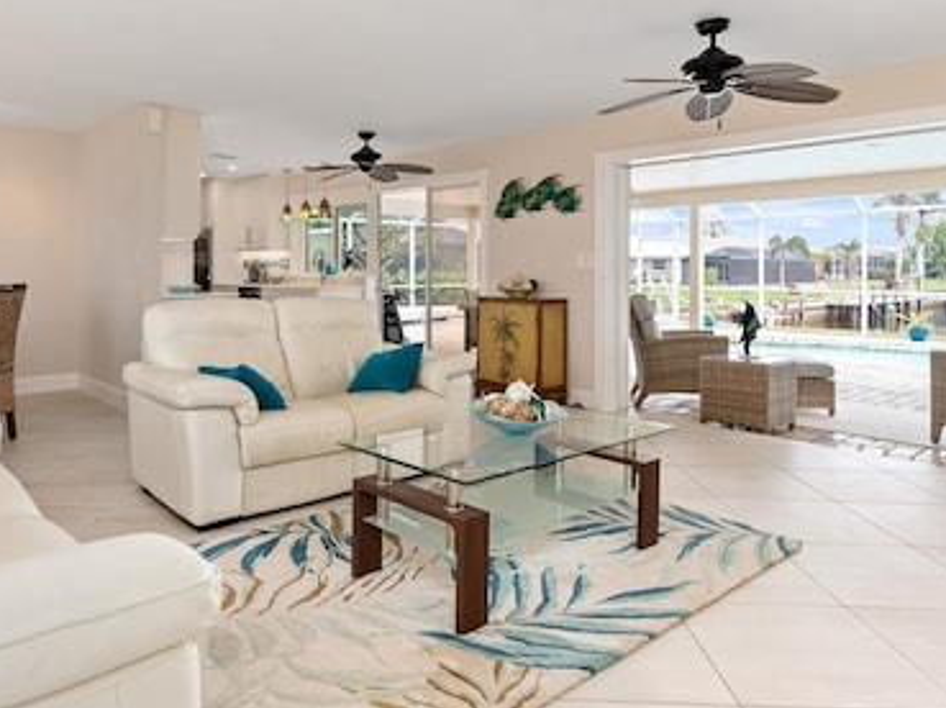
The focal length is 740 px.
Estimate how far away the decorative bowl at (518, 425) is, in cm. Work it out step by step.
Edges: (474, 414), (568, 414)
Real size ≈ 37.9 cm
Apparent size = 568 - 474 = 94 px
Distance = focal length * real size / apparent size = 740 * 37.9 / 94 = 298.4 cm
